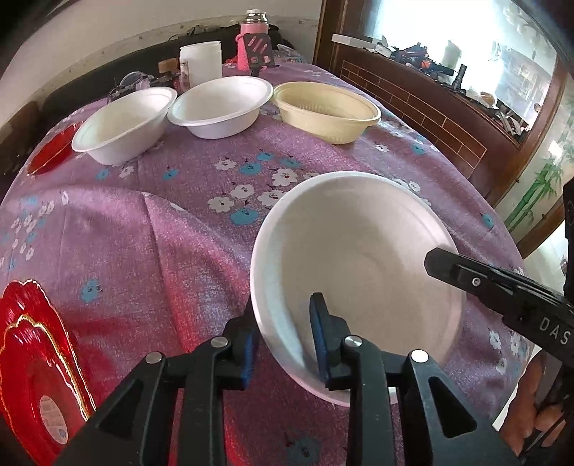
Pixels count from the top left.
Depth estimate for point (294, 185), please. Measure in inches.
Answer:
approximately 7.9 in
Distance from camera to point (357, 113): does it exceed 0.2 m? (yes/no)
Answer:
yes
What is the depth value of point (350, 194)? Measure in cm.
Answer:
approximately 12.7 cm
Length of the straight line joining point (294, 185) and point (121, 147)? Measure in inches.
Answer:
approximately 7.8 in
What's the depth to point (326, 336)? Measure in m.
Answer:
approximately 0.080 m
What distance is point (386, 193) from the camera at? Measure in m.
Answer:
approximately 0.126 m
